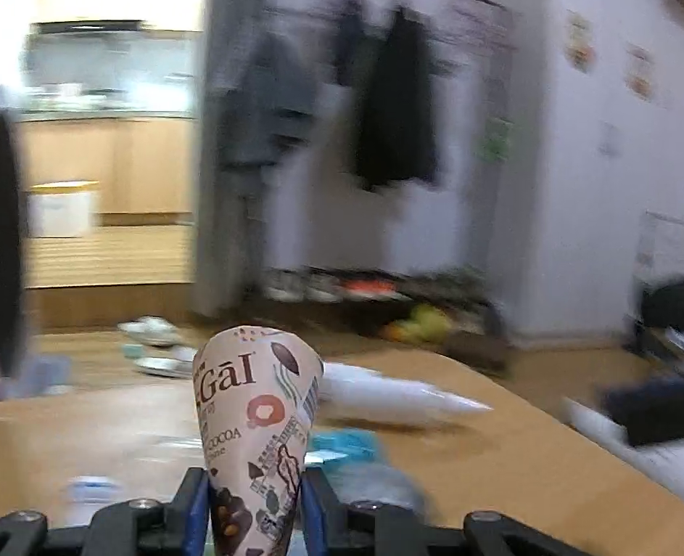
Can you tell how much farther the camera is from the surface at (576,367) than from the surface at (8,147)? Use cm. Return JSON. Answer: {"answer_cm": 77.4}
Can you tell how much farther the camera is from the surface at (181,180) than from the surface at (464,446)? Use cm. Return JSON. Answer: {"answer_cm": 296.5}
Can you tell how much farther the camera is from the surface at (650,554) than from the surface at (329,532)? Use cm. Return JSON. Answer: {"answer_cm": 18.8}
